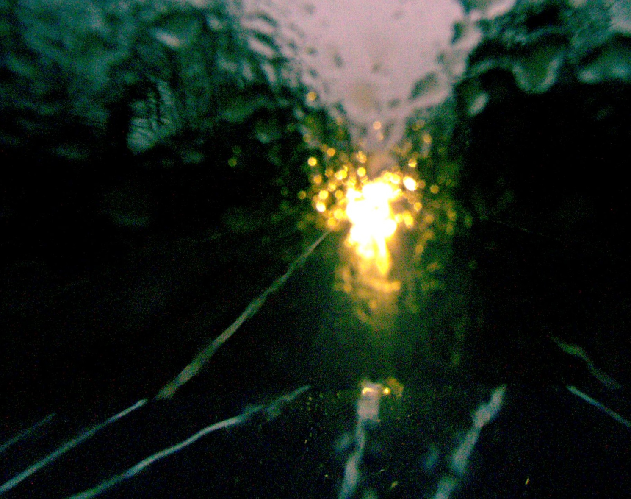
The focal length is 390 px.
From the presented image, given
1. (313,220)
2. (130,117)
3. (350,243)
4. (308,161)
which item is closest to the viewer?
(350,243)

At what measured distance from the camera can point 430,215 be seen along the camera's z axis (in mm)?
18829

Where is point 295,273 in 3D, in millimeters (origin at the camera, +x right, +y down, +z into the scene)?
(-382, 450, 7843)

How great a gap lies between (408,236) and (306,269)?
4.63 m

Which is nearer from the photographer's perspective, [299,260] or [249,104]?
[299,260]

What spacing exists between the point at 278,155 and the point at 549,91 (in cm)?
2704

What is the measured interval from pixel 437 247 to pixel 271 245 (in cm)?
495

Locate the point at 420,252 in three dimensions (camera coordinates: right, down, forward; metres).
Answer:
(2.44, 0.09, 8.90)

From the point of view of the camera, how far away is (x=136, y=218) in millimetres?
15871

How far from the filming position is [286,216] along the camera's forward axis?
877 inches

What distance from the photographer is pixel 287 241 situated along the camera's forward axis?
40.3ft

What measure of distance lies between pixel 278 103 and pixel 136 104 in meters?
21.5

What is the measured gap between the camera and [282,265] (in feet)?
29.0

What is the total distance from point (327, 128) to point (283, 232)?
64.3 m

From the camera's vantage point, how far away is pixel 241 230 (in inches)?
644

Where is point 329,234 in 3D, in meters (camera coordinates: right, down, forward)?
(0.48, -0.50, 13.46)

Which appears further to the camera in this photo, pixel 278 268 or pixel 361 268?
pixel 278 268

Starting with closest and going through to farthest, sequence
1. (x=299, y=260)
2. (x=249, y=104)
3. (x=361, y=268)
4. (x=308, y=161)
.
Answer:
1. (x=361, y=268)
2. (x=299, y=260)
3. (x=249, y=104)
4. (x=308, y=161)

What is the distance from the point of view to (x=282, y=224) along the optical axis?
703 inches

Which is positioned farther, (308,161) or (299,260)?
(308,161)

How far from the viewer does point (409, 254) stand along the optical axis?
8.87 m

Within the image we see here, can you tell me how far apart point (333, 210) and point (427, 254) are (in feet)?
59.8

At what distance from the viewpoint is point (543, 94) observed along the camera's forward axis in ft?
97.7
